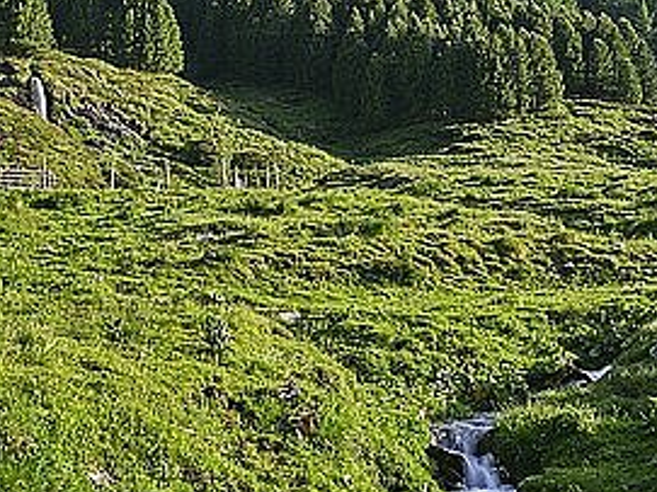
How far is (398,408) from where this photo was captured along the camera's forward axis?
940 inches

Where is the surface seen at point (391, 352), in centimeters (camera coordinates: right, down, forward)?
(173, 301, 2836)

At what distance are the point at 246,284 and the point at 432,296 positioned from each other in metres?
6.76

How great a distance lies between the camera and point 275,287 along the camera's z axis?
35.7m

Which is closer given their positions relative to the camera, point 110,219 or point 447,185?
point 110,219

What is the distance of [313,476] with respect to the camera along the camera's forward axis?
57.7 ft

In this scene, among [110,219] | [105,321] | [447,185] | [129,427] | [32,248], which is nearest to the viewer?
[129,427]

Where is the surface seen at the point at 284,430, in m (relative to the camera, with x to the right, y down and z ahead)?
(-0.85, 3.51, 18.90)

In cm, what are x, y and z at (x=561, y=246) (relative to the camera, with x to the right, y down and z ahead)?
(1042, 2, 4668)

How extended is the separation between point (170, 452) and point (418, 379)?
39.5ft

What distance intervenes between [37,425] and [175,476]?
2.34 metres

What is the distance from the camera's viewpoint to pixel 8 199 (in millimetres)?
45201

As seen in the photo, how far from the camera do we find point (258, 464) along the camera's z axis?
17.2 metres

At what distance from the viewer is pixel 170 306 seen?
26.9m

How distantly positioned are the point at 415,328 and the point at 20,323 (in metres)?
13.6

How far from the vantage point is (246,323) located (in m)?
26.2

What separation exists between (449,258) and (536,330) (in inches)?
407

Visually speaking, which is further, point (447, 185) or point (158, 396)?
point (447, 185)

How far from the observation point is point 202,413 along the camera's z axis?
1795 cm

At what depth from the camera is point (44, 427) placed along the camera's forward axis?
48.2ft

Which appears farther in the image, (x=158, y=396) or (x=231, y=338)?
(x=231, y=338)

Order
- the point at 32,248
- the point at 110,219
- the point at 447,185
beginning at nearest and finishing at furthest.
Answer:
1. the point at 32,248
2. the point at 110,219
3. the point at 447,185

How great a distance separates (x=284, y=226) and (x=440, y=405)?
2173cm
